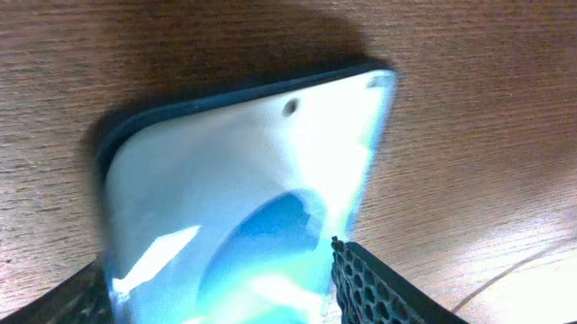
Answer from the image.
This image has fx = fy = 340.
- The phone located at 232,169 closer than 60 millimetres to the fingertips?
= Yep.
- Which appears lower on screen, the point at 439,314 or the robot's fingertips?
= The point at 439,314.
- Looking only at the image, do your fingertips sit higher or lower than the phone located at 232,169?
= Lower.
